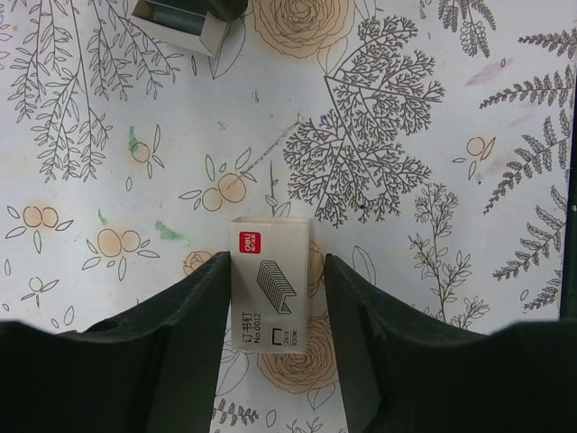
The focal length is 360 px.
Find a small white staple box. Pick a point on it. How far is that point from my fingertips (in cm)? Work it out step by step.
Where the fingertips would meet: at (278, 262), depth ≈ 14.9 cm
Small white staple box: at (269, 247), depth ≈ 13.5 cm
Ahead = object depth - fingertip depth = 13.5 - 14.9 = -1.4 cm
Right of the fingertips ≈ -0.3 cm
Down from the fingertips ≈ -0.7 cm
Total distance = sqrt(ahead^2 + right^2 + down^2) = sqrt((-1.4)^2 + (-0.3)^2 + (-0.7)^2) = 1.6 cm
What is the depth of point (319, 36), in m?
0.140
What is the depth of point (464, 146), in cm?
14.4
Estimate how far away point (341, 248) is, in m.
0.152
